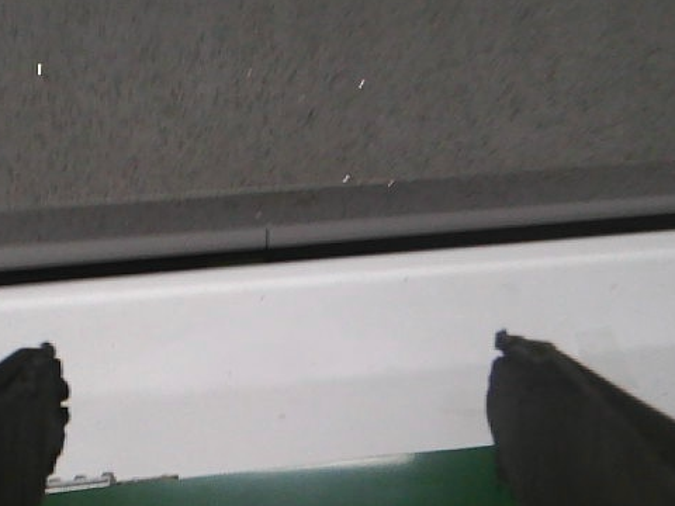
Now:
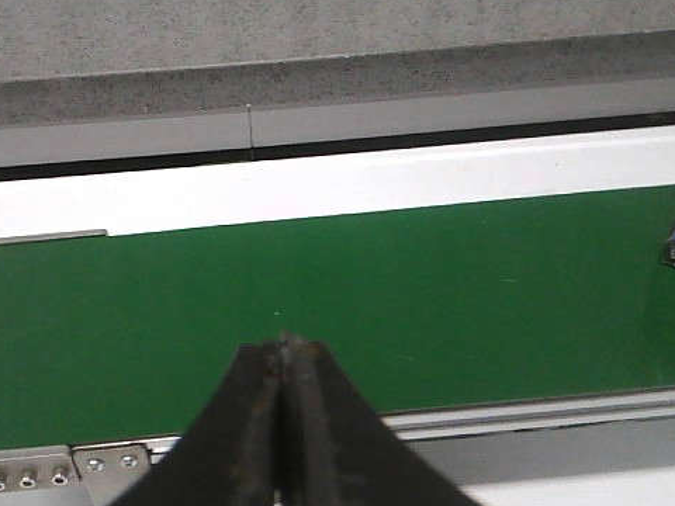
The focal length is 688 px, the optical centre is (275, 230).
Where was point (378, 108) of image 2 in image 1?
[418, 217]
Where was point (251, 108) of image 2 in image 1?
[270, 226]
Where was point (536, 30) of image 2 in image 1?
[616, 145]
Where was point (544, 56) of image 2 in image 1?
[622, 178]
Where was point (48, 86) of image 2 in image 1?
[25, 217]
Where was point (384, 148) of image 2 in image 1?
[418, 247]
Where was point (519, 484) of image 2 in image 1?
out of view
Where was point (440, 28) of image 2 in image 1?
[501, 135]
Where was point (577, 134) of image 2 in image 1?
[637, 236]
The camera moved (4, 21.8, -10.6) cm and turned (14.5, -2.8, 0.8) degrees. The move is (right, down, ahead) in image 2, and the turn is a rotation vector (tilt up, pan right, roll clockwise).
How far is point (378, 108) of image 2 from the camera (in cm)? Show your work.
Match in image 1: (418, 217)
Lens distortion: small
Corrected for the turn = (418, 217) rotated by (-14.5, 2.8, -0.8) degrees = (459, 393)
Shift in y = 393 - 108 = 285 px
Pixels from centre = 393 - 230 = 163 px
Depth = (focal length · move down - pixels from centre · move ahead) / shift = (688 · 21.8 - 163 · (-10.6)) / 285 = (14998.4 - (-1727.8)) / 285 = 16726.2 / 285 = 58.7 cm
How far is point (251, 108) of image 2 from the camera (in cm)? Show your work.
Match in image 1: (270, 226)
Lens distortion: small
Corrected for the turn = (270, 226) rotated by (-14.5, 2.8, -0.8) degrees = (305, 404)
Shift in y = 404 - 108 = 296 px
Pixels from centre = 404 - 230 = 174 px
Depth = (focal length · move down - pixels from centre · move ahead) / shift = (688 · 21.8 - 174 · (-10.6)) / 296 = (14998.4 - (-1844.4)) / 296 = 16842.8 / 296 = 56.9 cm
